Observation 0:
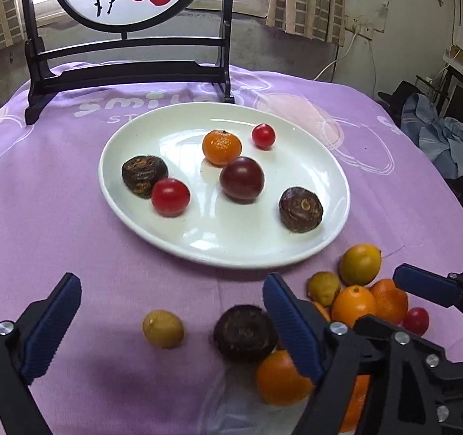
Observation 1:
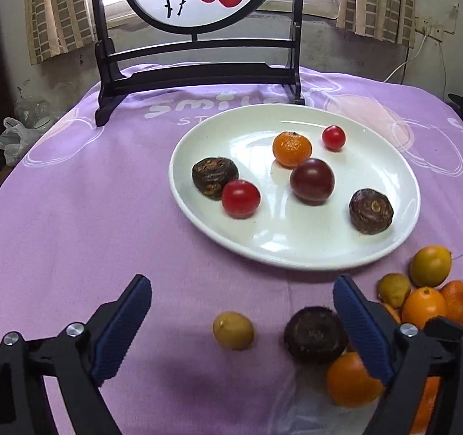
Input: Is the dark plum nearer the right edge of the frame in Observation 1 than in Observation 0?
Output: yes
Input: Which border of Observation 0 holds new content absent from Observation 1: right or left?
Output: right
